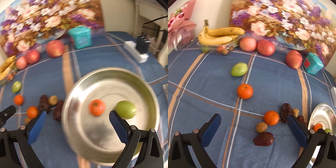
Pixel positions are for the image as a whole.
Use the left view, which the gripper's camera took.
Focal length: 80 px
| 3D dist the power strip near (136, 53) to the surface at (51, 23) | 39 cm |
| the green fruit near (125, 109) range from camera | 14 cm |
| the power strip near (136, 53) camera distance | 25 cm |
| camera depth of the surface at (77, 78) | 24 cm |
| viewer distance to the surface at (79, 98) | 20 cm |
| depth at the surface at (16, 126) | 17 cm |
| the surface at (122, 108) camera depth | 15 cm |
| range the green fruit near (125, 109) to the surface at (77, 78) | 16 cm |
